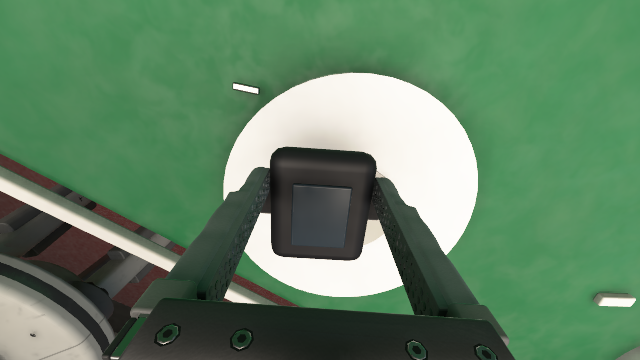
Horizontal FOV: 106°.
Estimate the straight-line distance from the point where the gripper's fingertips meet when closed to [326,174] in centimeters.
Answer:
1.8

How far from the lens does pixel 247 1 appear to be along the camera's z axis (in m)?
0.226

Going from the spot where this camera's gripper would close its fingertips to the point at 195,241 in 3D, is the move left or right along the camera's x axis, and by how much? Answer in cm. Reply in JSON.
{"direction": "left", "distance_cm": 4.8}

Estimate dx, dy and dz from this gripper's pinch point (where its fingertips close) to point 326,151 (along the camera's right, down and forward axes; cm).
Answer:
(0.3, -2.0, -1.3)

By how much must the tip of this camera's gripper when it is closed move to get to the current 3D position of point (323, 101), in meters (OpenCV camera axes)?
(0.002, -0.076, 0.060)

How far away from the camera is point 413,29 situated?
234 millimetres

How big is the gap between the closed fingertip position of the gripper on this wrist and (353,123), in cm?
9.4

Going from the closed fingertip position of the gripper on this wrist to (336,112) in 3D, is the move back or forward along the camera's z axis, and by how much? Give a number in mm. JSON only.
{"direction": "forward", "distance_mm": 64}

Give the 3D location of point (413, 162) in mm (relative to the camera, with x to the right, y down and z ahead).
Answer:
(96, -18, 253)

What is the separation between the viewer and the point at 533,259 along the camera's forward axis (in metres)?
0.350

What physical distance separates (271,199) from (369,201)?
66 mm

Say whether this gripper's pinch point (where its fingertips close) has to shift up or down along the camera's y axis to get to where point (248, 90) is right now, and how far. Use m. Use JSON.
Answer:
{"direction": "up", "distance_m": 0.094}

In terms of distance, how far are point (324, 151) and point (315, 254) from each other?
7.6 centimetres

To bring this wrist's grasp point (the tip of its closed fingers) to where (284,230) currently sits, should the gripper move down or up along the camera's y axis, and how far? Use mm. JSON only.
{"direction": "down", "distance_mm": 33}

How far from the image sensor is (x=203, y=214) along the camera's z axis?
0.322 meters

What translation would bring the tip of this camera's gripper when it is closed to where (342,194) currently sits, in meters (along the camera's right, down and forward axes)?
(0.013, 0.007, -0.014)

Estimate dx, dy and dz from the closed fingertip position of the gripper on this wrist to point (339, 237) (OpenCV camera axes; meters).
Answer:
(0.012, 0.037, 0.000)

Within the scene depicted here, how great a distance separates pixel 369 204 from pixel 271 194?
0.066 m

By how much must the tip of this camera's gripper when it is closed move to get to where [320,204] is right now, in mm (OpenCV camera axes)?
(-1, 13, -11)

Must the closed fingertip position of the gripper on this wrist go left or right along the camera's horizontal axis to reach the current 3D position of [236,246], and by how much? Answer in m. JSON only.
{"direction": "left", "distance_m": 0.035}
